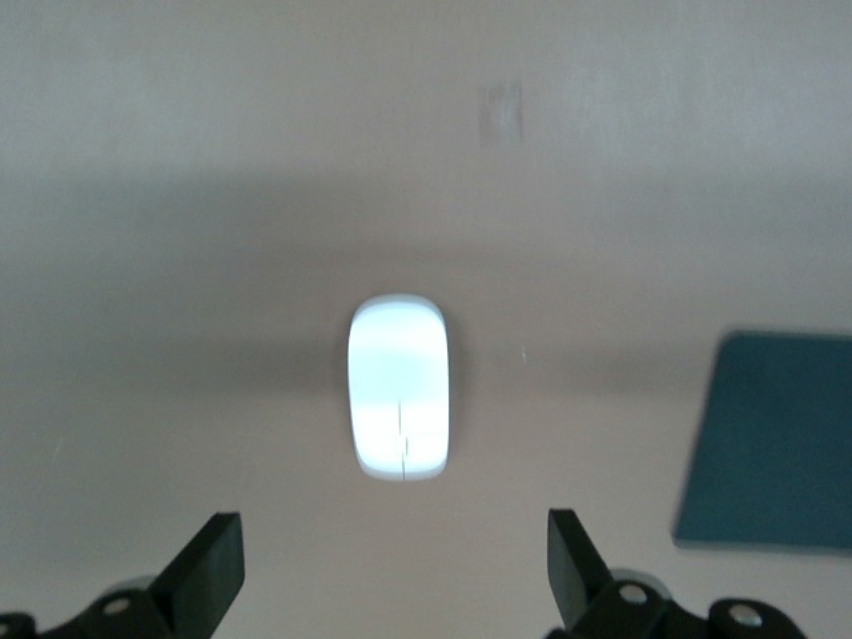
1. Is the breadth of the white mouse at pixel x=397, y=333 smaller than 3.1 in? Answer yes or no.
yes
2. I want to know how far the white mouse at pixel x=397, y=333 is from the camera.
around 11.9 in
